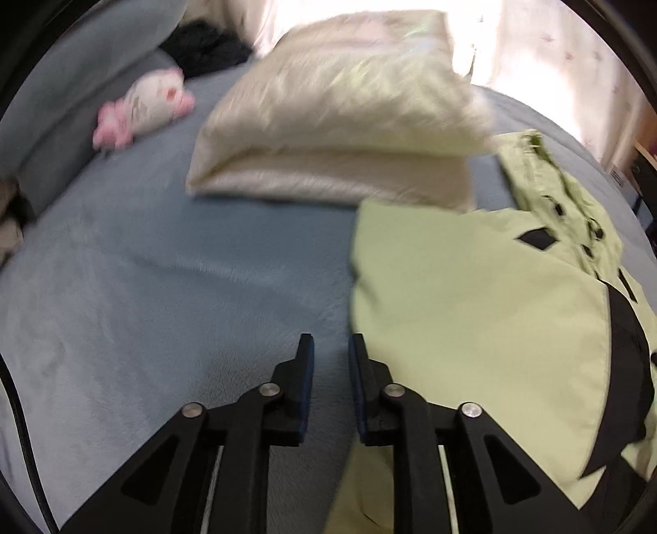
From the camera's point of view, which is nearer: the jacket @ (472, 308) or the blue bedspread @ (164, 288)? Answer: the jacket
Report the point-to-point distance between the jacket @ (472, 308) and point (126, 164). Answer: 0.453m
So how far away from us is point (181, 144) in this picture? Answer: 0.277m
